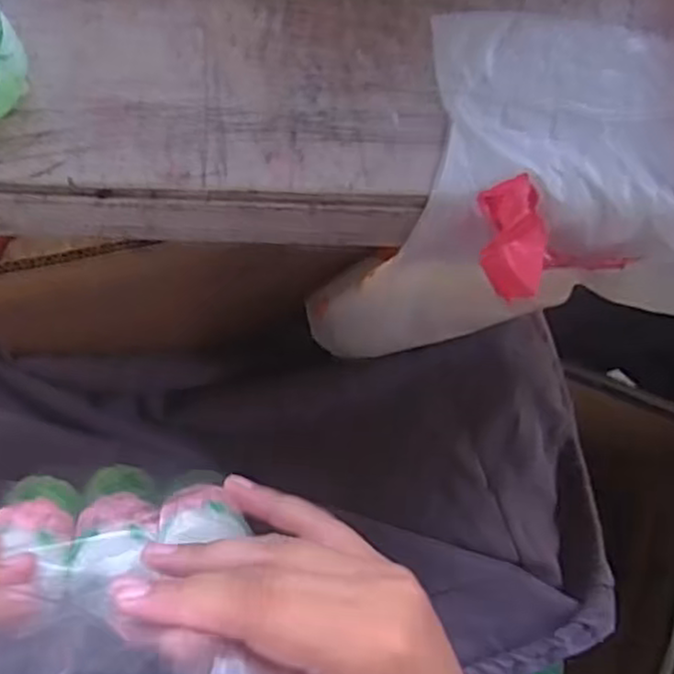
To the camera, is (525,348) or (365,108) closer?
(365,108)

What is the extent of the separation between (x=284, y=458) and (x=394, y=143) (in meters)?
0.243

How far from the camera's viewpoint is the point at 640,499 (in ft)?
2.666

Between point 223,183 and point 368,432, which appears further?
point 368,432

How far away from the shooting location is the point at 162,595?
0.211 m

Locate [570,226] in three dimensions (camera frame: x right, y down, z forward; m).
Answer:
(0.088, -0.040, 0.309)

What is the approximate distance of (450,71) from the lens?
300mm

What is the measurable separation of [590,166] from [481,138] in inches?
1.67

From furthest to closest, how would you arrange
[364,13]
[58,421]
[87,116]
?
[58,421] → [364,13] → [87,116]

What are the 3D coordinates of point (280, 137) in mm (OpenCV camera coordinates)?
(-22, -72, 281)

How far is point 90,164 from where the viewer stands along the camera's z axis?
0.869ft

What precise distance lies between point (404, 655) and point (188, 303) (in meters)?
0.305

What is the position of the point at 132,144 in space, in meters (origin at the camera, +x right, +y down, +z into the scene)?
(-0.075, -0.069, 0.269)

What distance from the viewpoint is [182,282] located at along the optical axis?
0.460 metres

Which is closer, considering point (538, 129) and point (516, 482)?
point (538, 129)

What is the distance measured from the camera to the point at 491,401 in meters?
0.450

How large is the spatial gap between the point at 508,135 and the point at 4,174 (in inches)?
7.30

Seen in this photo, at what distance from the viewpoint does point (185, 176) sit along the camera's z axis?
0.894ft

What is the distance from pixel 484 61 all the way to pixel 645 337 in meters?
0.566

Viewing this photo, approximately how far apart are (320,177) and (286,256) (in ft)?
0.627

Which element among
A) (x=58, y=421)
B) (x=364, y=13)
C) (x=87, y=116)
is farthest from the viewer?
(x=58, y=421)

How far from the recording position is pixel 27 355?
431 mm

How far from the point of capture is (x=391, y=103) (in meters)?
0.294
